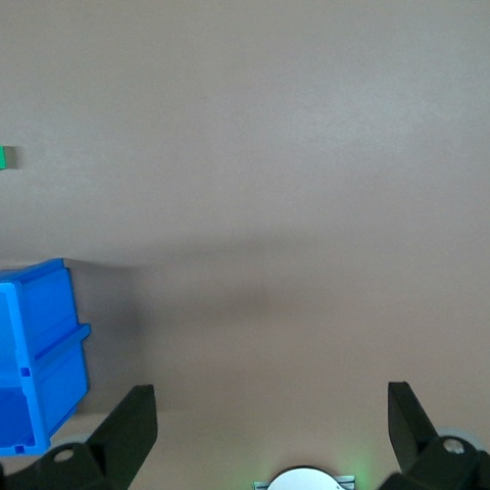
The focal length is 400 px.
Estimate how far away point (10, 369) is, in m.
0.68
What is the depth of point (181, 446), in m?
0.72
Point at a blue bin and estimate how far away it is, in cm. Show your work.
Position in the image: (27, 334)
Endpoints: (29, 267), (29, 453)
Size in pixels = 453 - 267 = 186 px
Actual size ≈ 26.0 cm
Distance = focal length · actual size / size in pixels = 400 · 26.0 / 186 = 55.9 cm
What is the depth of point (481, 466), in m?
0.10
